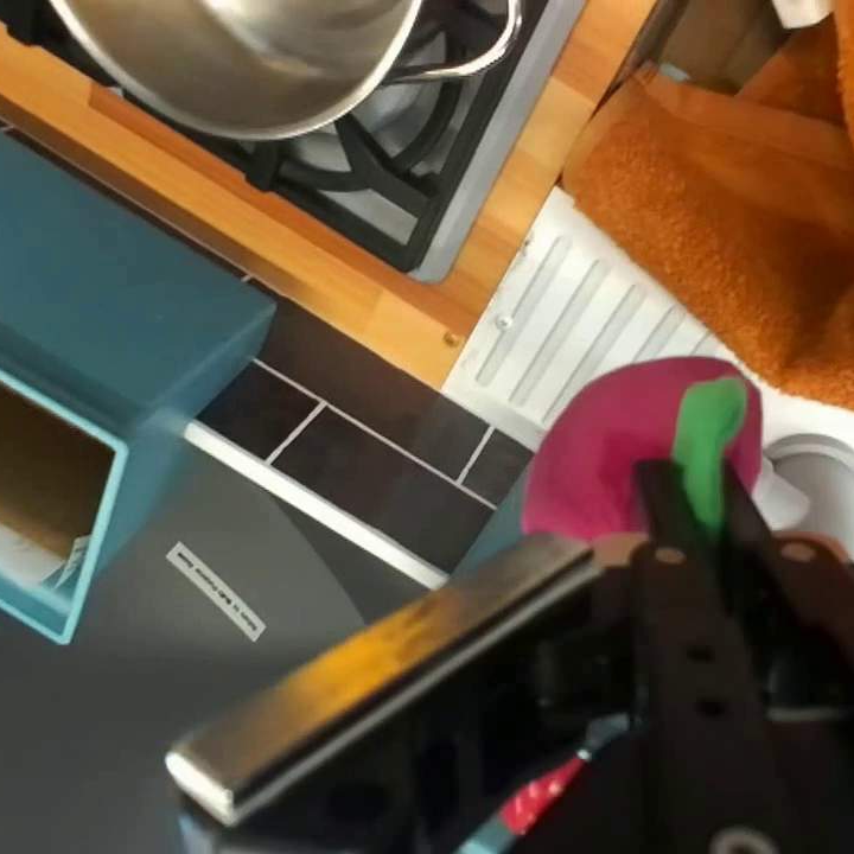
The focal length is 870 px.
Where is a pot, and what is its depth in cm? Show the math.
Pixel: (250, 67)
Endpoints: (106, 70), (483, 70)
Apparent span = 483 - 106 = 377 px
Actual span ≈ 11.5 cm
Distance from the camera = focal length * actual span / apparent span = 870 * 11.5 / 377 = 26.5 cm
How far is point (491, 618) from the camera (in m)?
0.099
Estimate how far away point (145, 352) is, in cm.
29.2
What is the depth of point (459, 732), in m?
0.090
